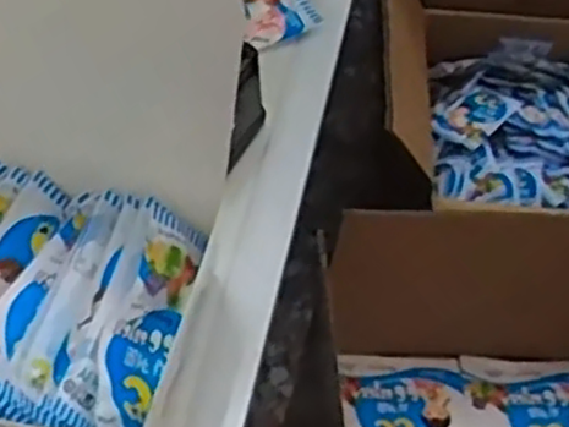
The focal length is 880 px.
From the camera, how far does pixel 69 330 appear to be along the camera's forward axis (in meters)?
0.36

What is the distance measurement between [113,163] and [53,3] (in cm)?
9.6

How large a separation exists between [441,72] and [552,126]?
0.474ft

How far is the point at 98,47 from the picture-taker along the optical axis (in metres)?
0.32

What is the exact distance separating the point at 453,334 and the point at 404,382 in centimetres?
7.1

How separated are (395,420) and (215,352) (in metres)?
0.45

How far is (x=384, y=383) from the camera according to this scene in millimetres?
862

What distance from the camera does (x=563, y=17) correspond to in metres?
1.04

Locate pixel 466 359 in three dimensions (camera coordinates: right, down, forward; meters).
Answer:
(0.175, 0.139, 0.883)

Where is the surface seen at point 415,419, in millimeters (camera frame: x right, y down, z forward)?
(120, 188, 844)

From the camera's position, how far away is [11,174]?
1.323ft

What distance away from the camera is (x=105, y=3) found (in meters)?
0.30

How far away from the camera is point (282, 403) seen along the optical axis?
3.498 ft

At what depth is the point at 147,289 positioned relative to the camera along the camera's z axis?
368 mm

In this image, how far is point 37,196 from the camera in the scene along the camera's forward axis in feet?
1.32

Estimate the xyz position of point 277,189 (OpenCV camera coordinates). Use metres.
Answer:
(-0.004, -0.014, 0.477)

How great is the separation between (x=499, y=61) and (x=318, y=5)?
610 mm

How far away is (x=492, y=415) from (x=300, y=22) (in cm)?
48.8
